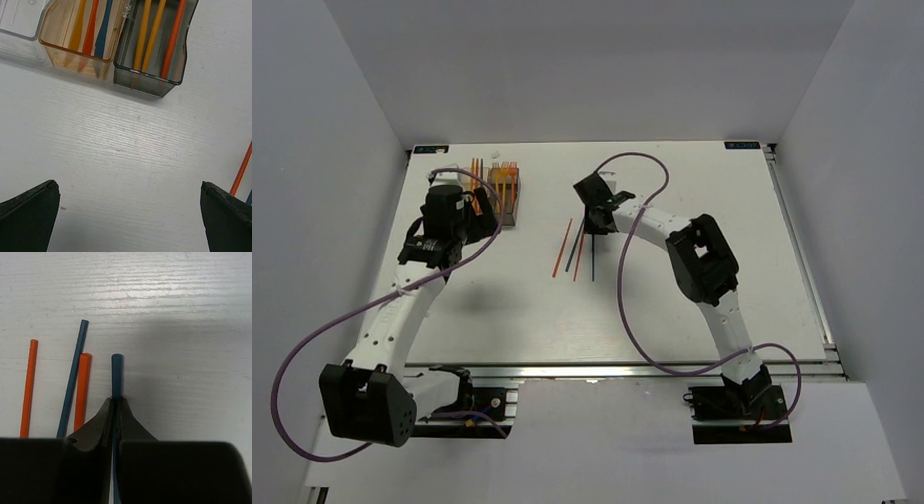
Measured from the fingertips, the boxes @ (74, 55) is 19.6cm away.
